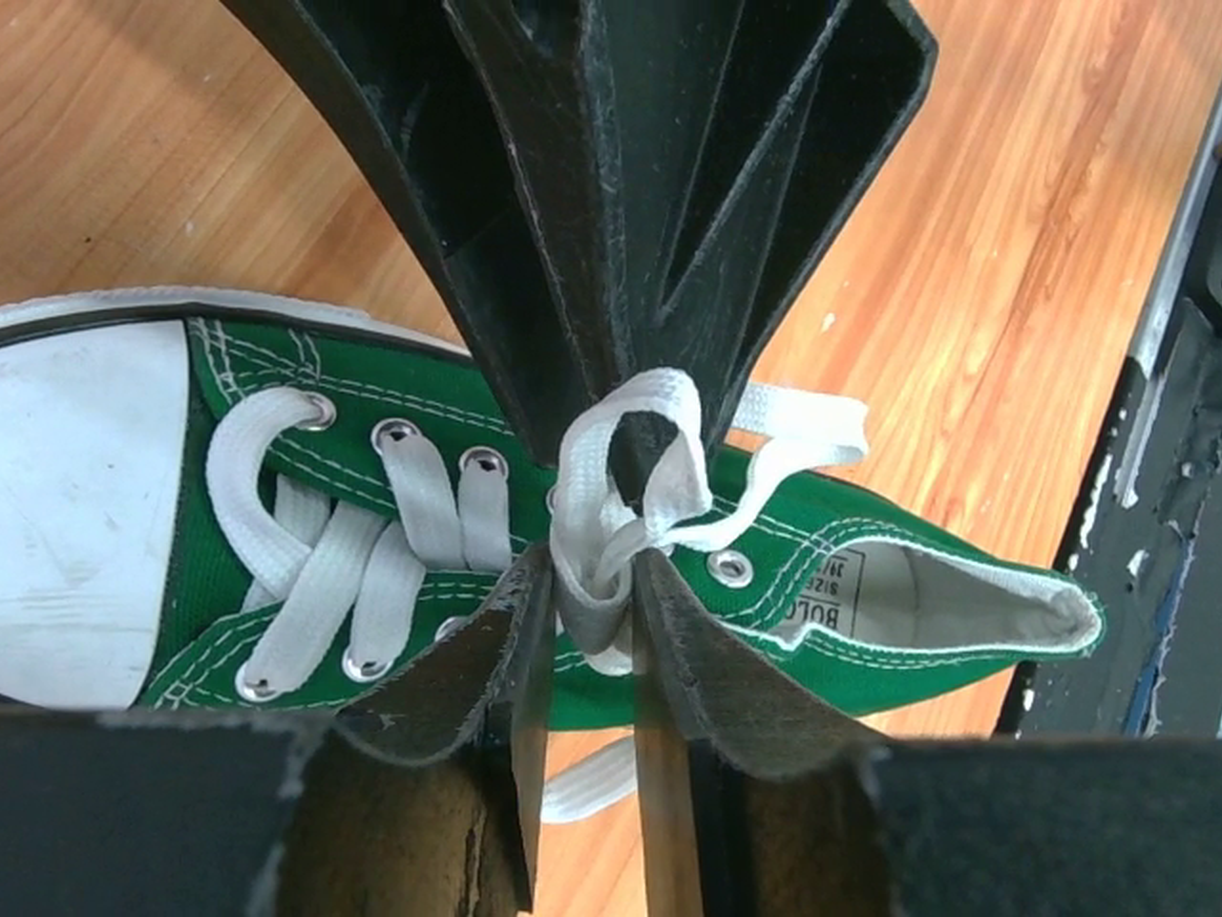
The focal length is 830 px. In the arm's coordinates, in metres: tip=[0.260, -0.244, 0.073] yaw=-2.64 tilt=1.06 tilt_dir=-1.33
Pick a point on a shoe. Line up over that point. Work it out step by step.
Shoe: at (39, 553)
Going straight down, the gripper lands at: (594, 563)
Gap right in the image: about -0.088 m
Gap up in the image: about 0.000 m
Image right, in the arm's axes = (cos(yaw), sin(yaw)) = (cos(-2.64), sin(-2.64)) = (-0.877, -0.481)
Image up, in the arm's axes = (-sin(yaw), cos(yaw)) = (0.481, -0.877)
Move = gap right * image right + gap up * image up = -0.088 * (-0.877, -0.481) + 0.000 * (0.481, -0.877) = (0.077, 0.042) m
New position = tip + move = (0.260, -0.244) + (0.077, 0.042) = (0.337, -0.202) m
Length of the move = sqrt(0.077^2 + 0.042^2) = 0.088 m
Already lined up (within 0.02 m)? 0.088 >= 0.02, so no
